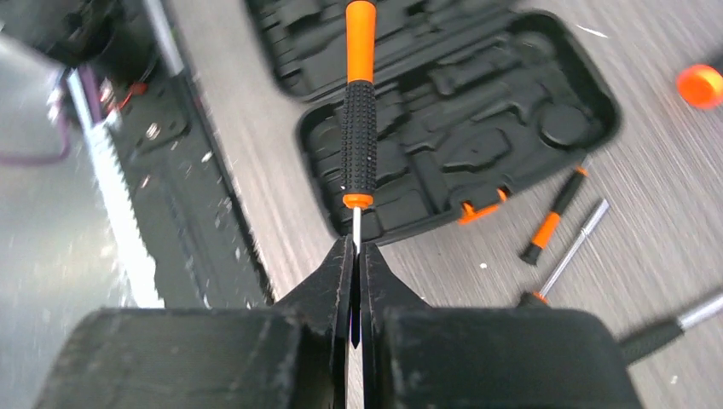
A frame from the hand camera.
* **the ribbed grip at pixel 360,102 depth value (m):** 0.13
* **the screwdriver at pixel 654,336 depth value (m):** 0.29
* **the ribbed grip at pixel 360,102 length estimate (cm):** 4
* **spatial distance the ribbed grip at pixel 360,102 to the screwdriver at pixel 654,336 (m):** 0.31
